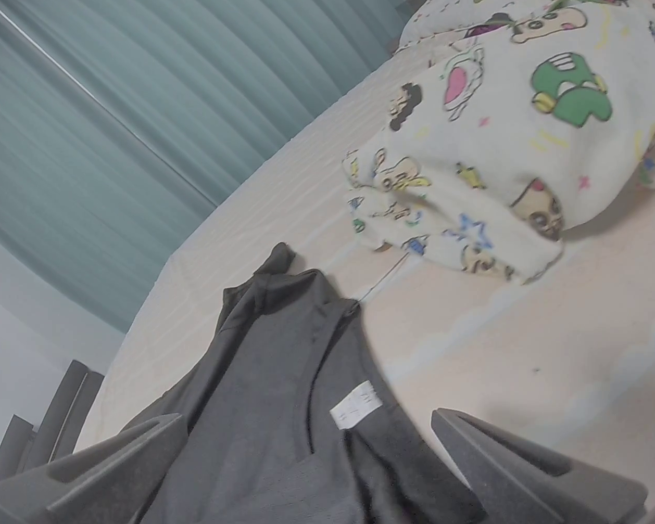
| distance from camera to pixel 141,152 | 133.5 cm |
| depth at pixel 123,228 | 158.1 cm |
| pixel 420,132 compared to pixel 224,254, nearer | pixel 420,132 |
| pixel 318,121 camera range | 99.5 cm |
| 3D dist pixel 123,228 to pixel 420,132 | 204.3 cm |
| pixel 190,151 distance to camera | 138.9 cm |
